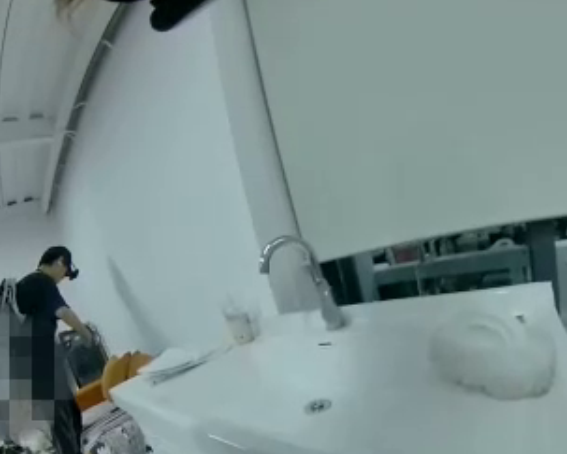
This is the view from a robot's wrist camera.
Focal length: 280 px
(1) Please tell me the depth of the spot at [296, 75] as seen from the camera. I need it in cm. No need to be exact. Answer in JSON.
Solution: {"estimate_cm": 99}
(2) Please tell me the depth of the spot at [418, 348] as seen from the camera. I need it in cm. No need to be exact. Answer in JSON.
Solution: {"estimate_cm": 41}
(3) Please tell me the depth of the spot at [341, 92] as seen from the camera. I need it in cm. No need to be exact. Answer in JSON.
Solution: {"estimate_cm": 88}
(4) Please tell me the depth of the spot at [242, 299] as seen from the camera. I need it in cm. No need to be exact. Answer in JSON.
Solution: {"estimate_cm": 101}
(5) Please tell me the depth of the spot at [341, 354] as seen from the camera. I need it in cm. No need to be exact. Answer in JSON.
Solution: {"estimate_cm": 51}
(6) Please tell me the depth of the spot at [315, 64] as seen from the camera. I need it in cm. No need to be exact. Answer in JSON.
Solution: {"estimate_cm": 94}
